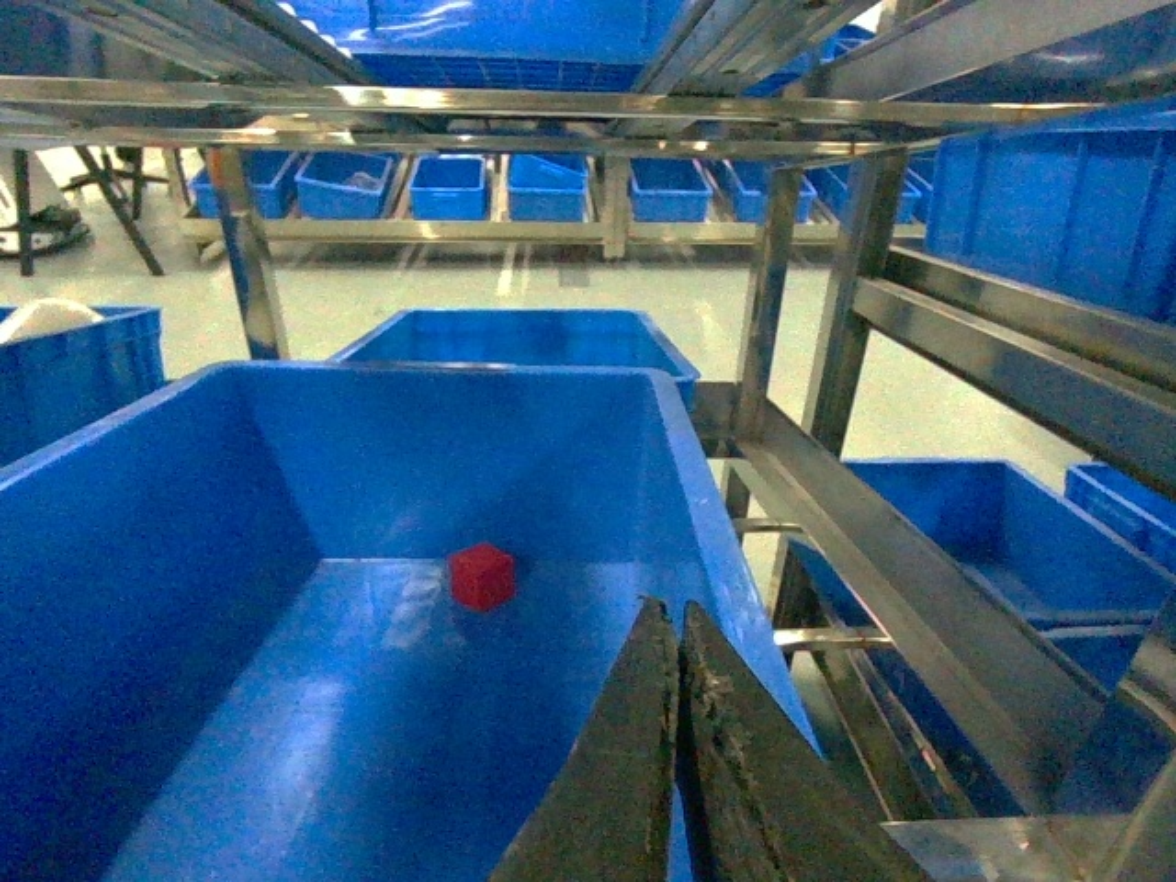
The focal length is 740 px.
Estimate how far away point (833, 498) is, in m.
0.78
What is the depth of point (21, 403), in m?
0.72
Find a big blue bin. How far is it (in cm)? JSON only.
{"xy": [544, 339], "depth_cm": 98.5}
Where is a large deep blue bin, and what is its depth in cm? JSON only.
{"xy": [250, 689], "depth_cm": 46.6}
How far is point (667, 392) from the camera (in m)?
0.53
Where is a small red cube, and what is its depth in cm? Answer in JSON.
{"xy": [480, 570], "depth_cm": 54.6}
